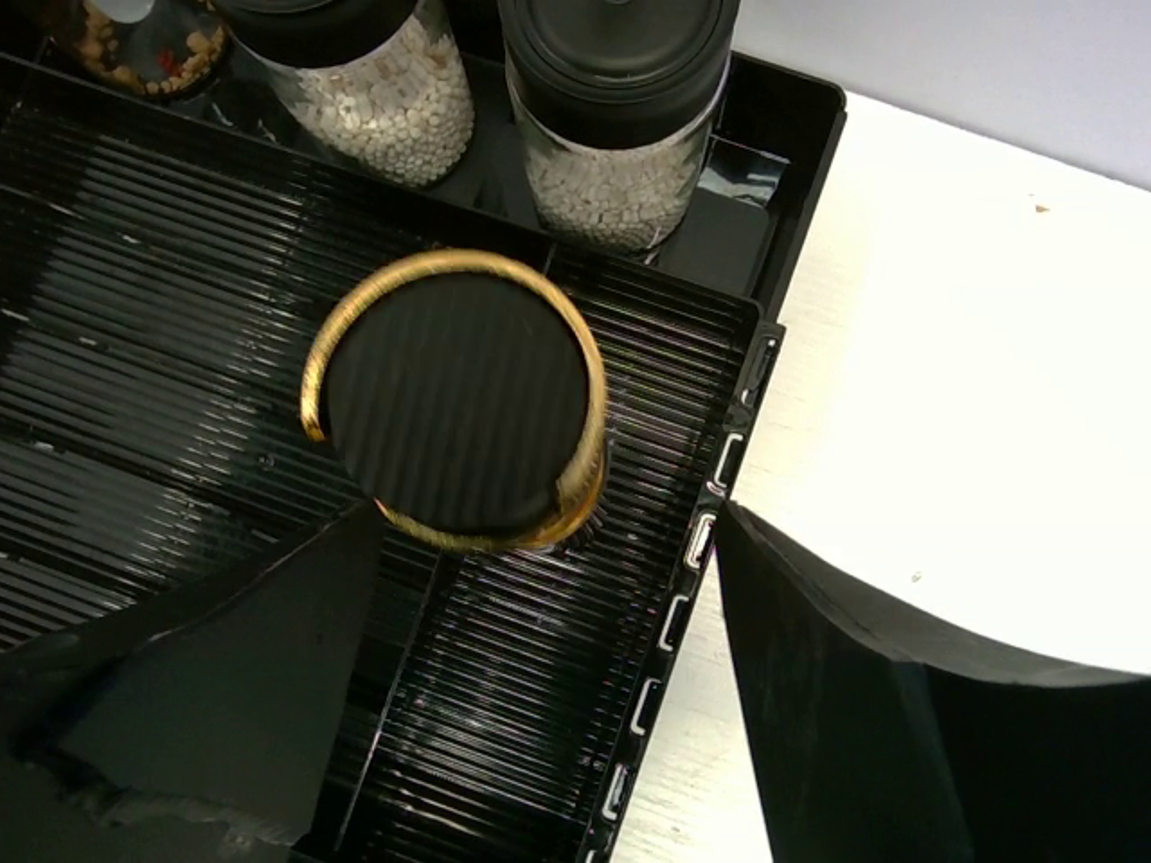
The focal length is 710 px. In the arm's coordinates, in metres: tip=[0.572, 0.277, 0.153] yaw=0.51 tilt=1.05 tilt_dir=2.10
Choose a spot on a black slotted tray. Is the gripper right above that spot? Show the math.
Black slotted tray: at (524, 738)
Going straight down, the gripper lands at: (569, 536)
Error right in the image ≈ -0.015 m
Error up in the image ≈ -0.073 m
Image right, in the arm's axes = (cos(yaw), sin(yaw)) = (cos(0.51), sin(0.51)) = (0.873, 0.488)
Image up, in the arm's axes = (-sin(yaw), cos(yaw)) = (-0.488, 0.873)
Move = error right · image right + error up · image up = -0.015 · (0.873, 0.488) + (-0.073) · (-0.488, 0.873) = (0.023, -0.071) m
New position = tip + move = (0.572, 0.277) + (0.023, -0.071) = (0.595, 0.206) m
Length of the move = √(0.023² + (-0.071)²) = 0.075 m
Lined up (within 0.02 m)? 0.075 ≥ 0.02, so no
